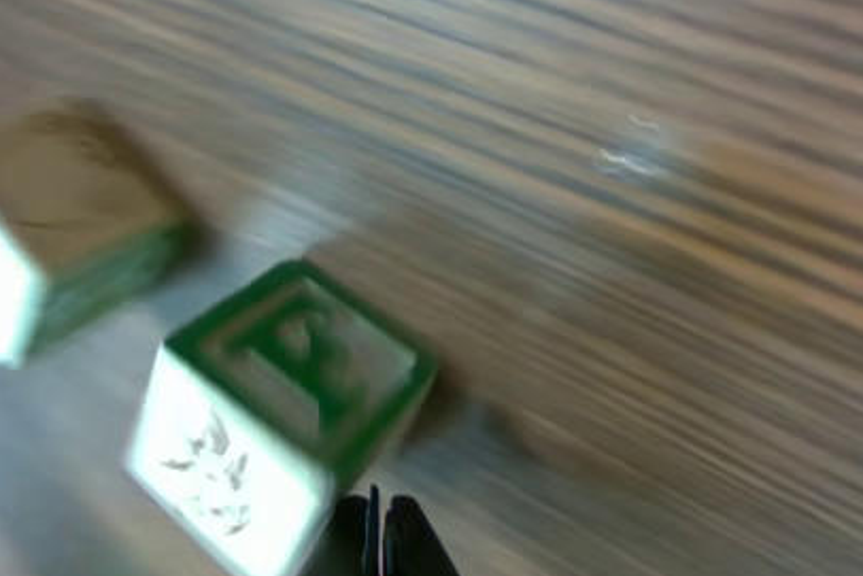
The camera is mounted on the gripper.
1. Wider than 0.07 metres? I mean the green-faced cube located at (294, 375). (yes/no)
no
